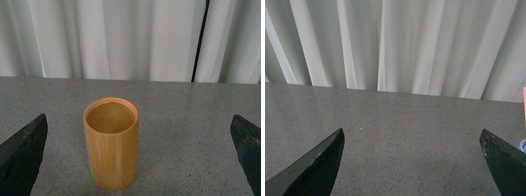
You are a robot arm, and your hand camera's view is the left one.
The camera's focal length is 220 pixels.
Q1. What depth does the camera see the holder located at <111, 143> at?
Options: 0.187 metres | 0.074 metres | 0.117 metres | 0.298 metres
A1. 0.298 metres

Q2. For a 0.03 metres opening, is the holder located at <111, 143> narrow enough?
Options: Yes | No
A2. No

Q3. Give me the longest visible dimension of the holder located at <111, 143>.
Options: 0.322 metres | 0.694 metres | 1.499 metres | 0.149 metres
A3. 0.149 metres

